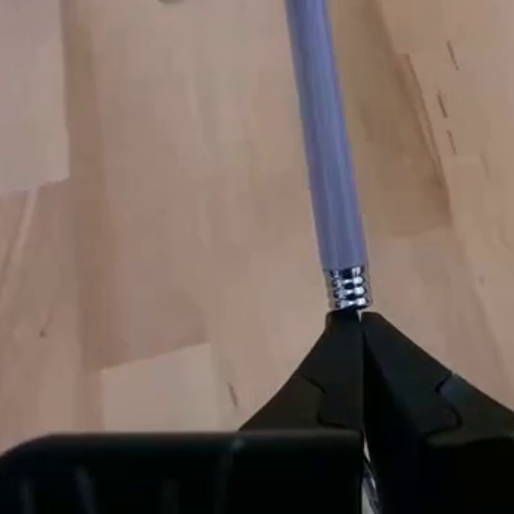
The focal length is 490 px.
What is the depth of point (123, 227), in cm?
19.3
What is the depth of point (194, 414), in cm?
16.9
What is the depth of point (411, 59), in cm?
19.8
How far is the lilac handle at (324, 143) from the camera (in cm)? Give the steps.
True span ≈ 1.1 cm
Opposite edges: (304, 146), (348, 140)
Span in the image = √((348 − 304)² + (146 − 140)²) = 44 px
Distance = focal length × true span ÷ span in the image = 490 × 1.1 ÷ 44 = 12.2 cm
